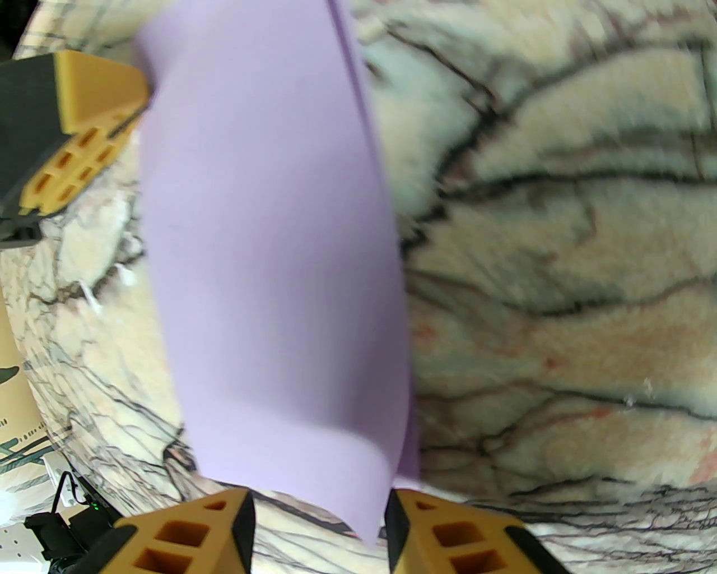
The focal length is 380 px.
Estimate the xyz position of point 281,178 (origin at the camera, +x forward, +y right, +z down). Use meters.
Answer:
(0.099, -0.012, -0.031)

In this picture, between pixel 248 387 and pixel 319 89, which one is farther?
pixel 248 387

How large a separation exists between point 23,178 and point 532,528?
0.190 meters

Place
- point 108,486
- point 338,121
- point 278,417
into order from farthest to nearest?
point 108,486 → point 278,417 → point 338,121

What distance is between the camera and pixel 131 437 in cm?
21.4

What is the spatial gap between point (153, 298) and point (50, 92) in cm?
9.7

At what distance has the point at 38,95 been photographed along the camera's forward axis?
80 millimetres

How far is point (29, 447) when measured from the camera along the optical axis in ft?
1.639

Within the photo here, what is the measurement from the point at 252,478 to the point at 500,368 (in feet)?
0.378

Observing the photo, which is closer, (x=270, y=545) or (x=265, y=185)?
(x=265, y=185)

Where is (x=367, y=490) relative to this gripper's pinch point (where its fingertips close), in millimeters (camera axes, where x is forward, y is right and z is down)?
(21, 12, 17)

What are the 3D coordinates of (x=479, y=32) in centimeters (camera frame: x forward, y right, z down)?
(6.1, 3.4, -5.7)

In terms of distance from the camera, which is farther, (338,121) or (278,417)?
(278,417)

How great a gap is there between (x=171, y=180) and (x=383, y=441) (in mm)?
113

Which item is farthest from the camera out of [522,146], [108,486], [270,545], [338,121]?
[108,486]

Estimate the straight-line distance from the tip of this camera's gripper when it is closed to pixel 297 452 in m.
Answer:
0.037

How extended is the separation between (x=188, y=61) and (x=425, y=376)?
0.415 ft

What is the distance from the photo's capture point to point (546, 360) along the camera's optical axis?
73 millimetres

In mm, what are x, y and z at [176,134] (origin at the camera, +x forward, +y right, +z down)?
(118, -53, -56)

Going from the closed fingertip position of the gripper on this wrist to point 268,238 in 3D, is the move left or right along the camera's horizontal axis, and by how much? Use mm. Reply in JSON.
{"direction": "left", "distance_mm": 19}

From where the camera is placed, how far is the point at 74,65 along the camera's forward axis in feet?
0.275

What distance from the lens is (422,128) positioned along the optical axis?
76 millimetres

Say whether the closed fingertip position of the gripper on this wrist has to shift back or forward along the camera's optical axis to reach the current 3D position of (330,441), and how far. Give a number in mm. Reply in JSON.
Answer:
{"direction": "forward", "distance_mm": 24}

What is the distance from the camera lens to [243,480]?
149 mm

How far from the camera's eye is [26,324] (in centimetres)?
35.6

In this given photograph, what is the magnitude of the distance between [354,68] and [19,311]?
51.3cm

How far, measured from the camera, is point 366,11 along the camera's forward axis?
7.3cm
